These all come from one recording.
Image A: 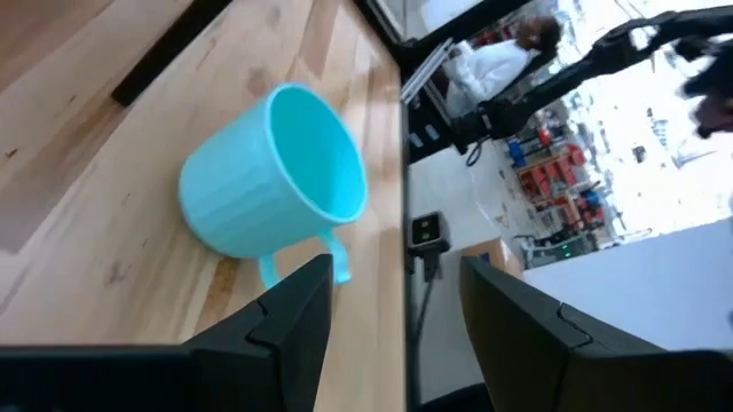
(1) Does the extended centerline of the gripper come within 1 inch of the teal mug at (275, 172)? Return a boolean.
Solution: false
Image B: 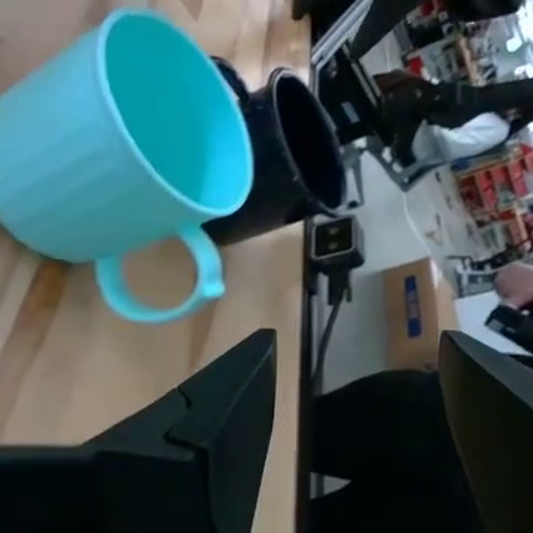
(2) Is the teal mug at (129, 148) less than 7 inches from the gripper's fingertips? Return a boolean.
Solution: true
